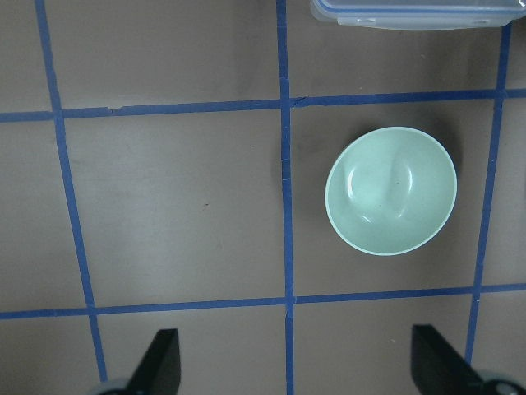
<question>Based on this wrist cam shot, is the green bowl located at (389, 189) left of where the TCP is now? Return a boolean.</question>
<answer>false</answer>
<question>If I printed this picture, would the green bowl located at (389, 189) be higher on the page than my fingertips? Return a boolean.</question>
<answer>true</answer>
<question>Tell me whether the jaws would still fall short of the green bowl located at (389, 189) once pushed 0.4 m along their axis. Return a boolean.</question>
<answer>false</answer>
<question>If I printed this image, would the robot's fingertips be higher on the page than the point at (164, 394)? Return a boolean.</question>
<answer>true</answer>
